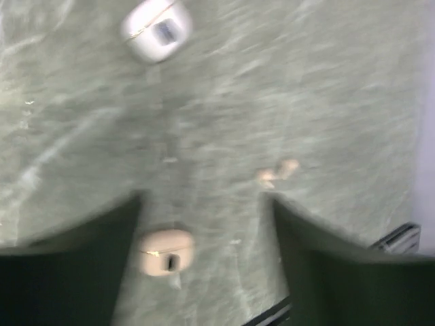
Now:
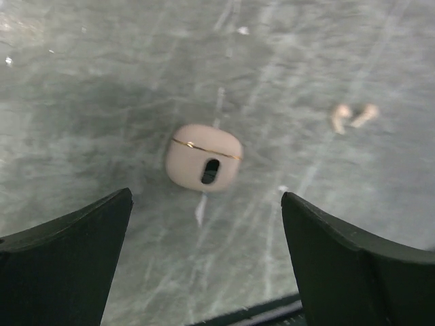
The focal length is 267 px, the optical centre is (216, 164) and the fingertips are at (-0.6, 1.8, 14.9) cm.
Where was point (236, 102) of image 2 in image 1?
[182, 204]
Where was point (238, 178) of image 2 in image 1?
[198, 249]
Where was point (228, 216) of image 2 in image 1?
[199, 276]
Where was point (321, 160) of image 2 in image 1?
[261, 211]
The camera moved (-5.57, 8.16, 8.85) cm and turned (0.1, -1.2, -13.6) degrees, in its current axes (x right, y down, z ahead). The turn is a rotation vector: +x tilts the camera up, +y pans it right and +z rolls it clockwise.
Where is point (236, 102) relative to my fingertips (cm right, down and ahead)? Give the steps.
Same point in image 1: (182, 204)
Lens distortion: small
Without the rotation = (182, 204) rotated by (-0.1, 1.2, 13.6) degrees = (179, 196)
Parallax in y = 196 - 102 = 94 px
Pixels from centre = 196 - 164 = 32 px
Depth = (focal length · move down - pixels from centre · move ahead) / parallax = (267 · 8.16 - 32 · 8.85) / 94 = (2178.72 - 283.2) / 94 = 1895.52 / 94 = 20.2 cm
Right of the camera = (x - centre x) · depth / focal length = (236 - 216) · 20.2 / 267 = 1.5 cm
Down from the camera = (y - centre y) · depth / focal length = (102 - 164) · 20.2 / 267 = -4.7 cm
Offset = (right, down, depth) - fingertips = (1.5, -4.7, 20.2) - (-0.6, 1.8, 14.9) = (2.1, -6.5, 5.3) cm
Between the fingers? no
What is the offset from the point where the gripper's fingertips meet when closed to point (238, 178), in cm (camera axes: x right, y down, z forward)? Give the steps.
Same point in image 1: (198, 249)
Lens distortion: small
Without the rotation = (198, 249) rotated by (-0.1, 1.2, 13.6) degrees = (184, 243)
Parallax in y = 243 - 178 = 65 px
Pixels from centre = 243 - 164 = 79 px
Depth = (focal length · move down - pixels from centre · move ahead) / parallax = (267 · 8.16 - 79 · 8.85) / 65 = (2178.72 - 699.15) / 65 = 1479.57 / 65 = 22.8 cm
Right of the camera = (x - centre x) · depth / focal length = (238 - 216) · 22.8 / 267 = 1.9 cm
Down from the camera = (y - centre y) · depth / focal length = (178 - 164) · 22.8 / 267 = 1.2 cm
Offset = (right, down, depth) - fingertips = (1.9, 1.2, 22.8) - (-0.6, 1.8, 14.9) = (2.5, -0.6, 7.9) cm
Between the fingers? no
